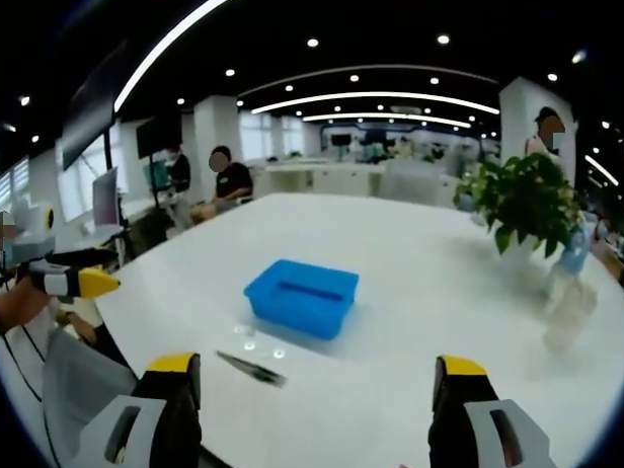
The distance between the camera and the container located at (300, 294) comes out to 412 mm.
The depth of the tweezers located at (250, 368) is 257 mm.
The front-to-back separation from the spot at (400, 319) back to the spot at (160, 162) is 1036 mm.
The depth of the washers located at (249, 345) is 298 mm.
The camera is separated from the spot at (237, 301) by 401 mm.
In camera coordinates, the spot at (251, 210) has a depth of 1015 mm.
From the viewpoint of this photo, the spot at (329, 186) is 2804 mm away.
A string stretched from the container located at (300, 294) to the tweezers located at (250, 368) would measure 184 mm.
